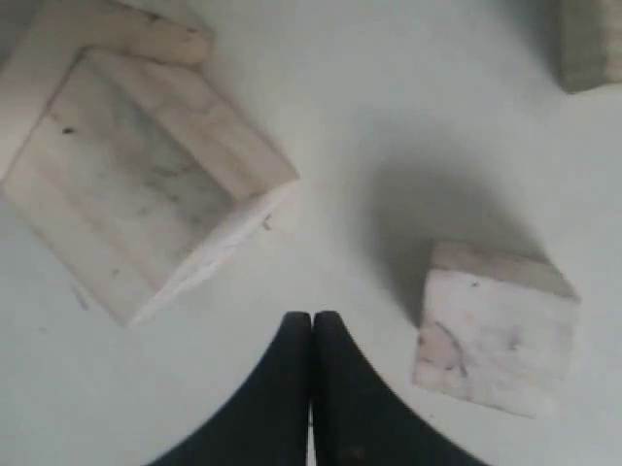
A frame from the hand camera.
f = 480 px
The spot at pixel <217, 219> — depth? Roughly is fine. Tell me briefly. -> Roughly 129 mm from the viewpoint.
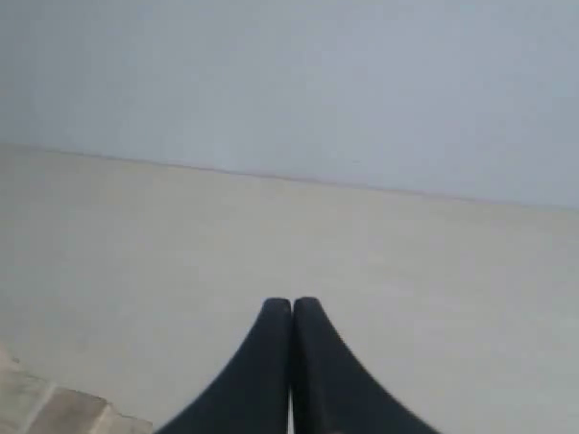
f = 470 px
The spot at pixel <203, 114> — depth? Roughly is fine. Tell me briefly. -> Roughly 614 mm from the viewpoint.
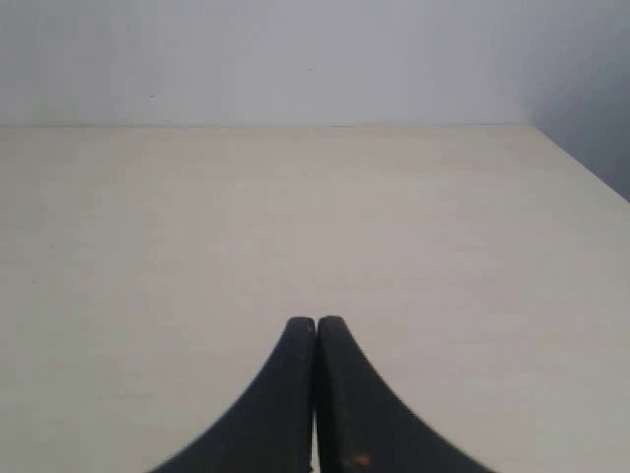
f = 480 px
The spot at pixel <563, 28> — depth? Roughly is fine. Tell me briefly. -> Roughly 628 mm from the viewpoint.
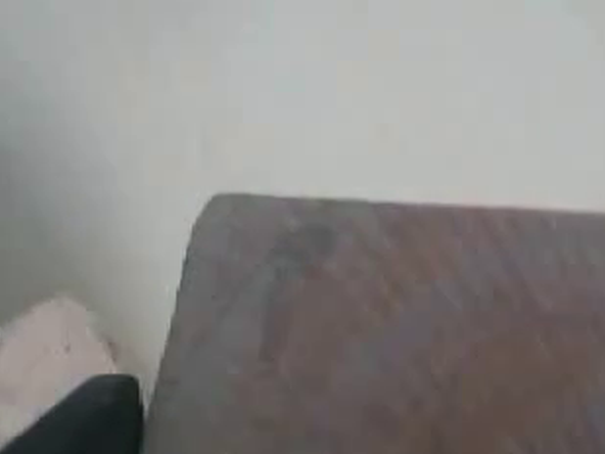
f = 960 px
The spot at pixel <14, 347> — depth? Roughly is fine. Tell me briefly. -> Roughly 275 mm from the viewpoint.
